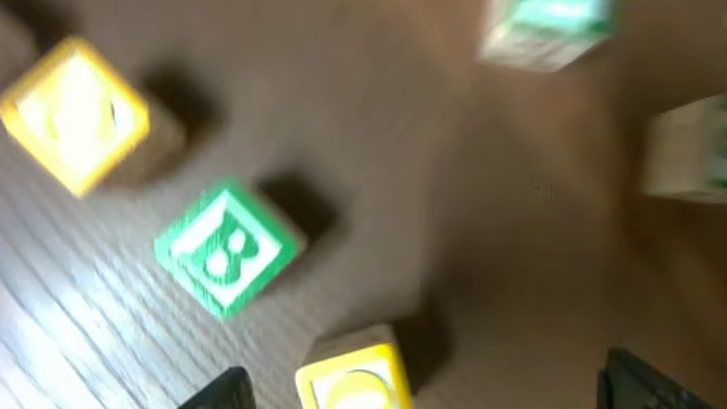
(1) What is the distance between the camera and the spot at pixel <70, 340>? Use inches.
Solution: Approximately 6.9 in.
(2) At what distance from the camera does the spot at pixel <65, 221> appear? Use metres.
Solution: Approximately 0.178 m.
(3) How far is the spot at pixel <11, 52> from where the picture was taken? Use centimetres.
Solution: Approximately 17.3 cm.
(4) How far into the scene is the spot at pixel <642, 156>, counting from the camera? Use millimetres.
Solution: Approximately 179 mm.
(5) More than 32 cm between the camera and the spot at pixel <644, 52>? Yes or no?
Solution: No.
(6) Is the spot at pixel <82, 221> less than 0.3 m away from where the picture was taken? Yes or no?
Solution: Yes.
